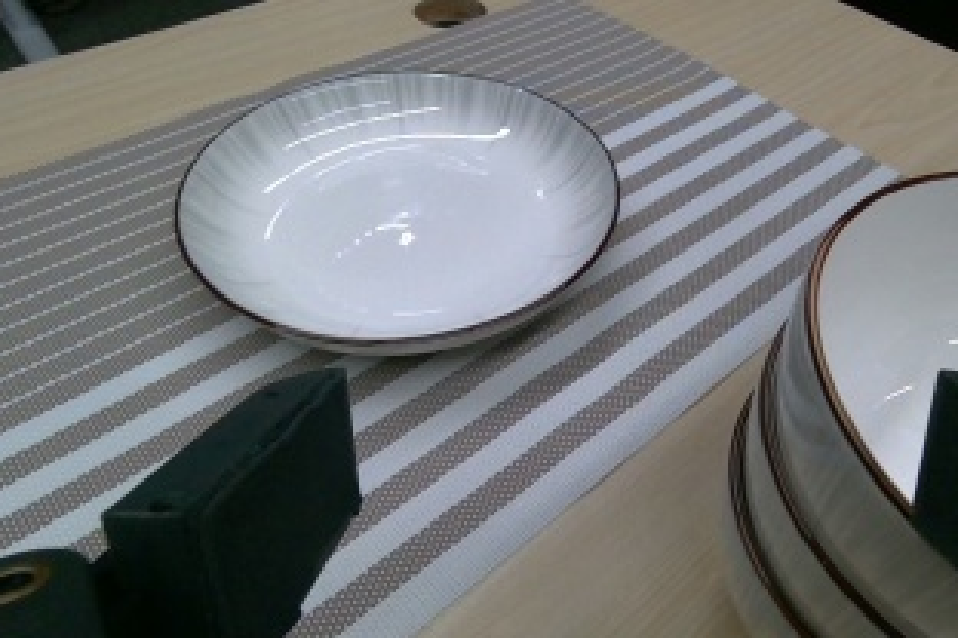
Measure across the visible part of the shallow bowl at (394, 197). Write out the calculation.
Actual size ≈ 17.6 cm
Edge pixels: (176, 213), (618, 213)
Size in pixels = 618 - 176 = 442 px
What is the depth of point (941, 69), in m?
0.448
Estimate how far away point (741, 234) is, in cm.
32.5
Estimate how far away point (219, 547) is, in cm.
6.3
